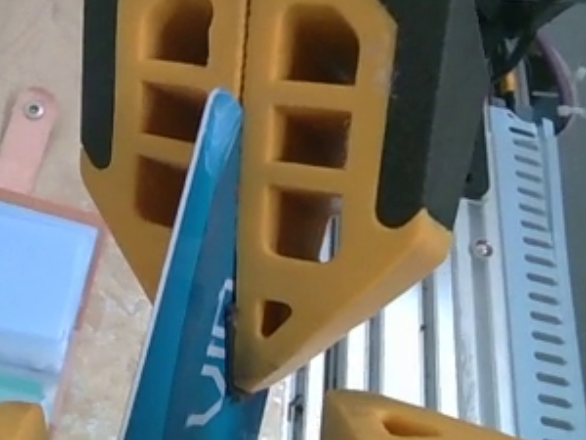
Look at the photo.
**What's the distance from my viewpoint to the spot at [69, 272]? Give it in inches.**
13.7 in

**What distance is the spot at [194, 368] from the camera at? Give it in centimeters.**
10.1 cm

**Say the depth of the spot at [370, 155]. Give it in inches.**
3.9 in

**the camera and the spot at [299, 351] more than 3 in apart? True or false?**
true

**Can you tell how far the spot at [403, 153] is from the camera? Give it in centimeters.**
9.8 cm

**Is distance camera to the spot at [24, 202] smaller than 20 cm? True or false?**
false

